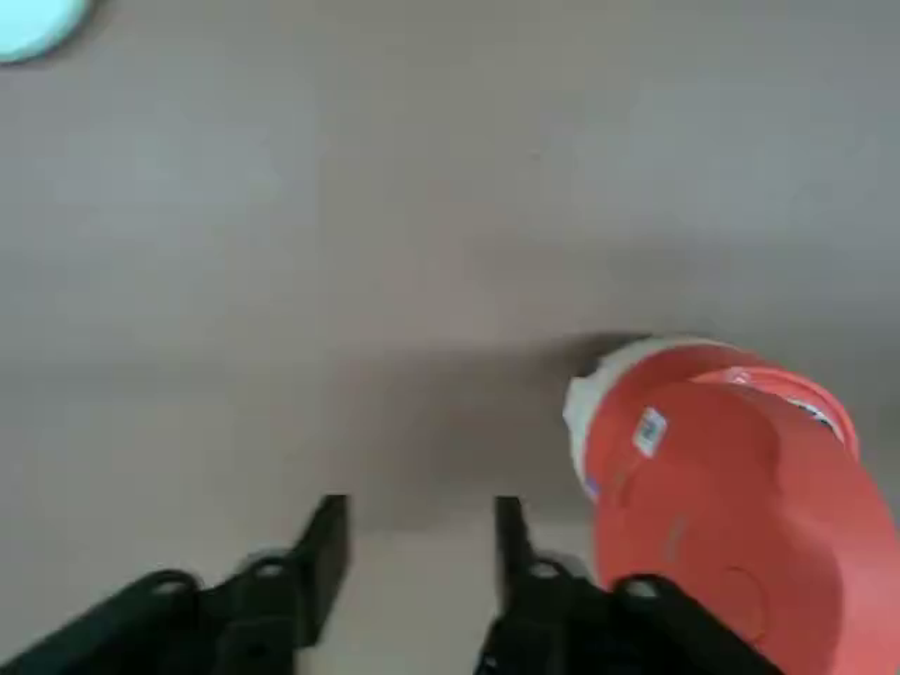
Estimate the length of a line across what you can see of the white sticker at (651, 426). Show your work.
Physical size: about 2.7 cm
Edge pixels: (641, 451), (658, 412)
Apparent size = sqrt((658 - 641)^2 + (451 - 412)^2) = 43 px
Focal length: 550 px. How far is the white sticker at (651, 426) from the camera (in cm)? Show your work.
Depth = focal length * physical size / apparent size = 550 * 2.7 / 43 = 34.5 cm
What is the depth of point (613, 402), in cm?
40.7
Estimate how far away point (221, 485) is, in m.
0.51
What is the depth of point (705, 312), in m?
0.51
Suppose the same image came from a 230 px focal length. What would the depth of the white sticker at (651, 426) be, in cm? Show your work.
Depth = focal length * physical size / apparent size = 230 * 2.7 / 43 = 14.4 cm
